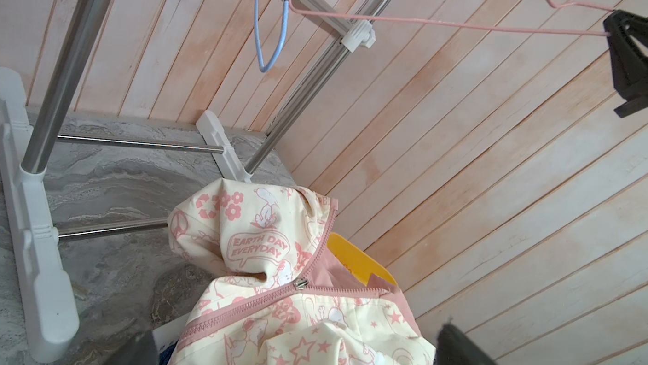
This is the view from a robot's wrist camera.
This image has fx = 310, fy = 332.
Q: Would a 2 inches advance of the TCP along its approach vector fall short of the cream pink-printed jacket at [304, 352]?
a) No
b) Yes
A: b) Yes
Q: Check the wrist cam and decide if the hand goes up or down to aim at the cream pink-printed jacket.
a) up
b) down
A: b) down
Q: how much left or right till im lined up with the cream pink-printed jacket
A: Right by 0.3 inches
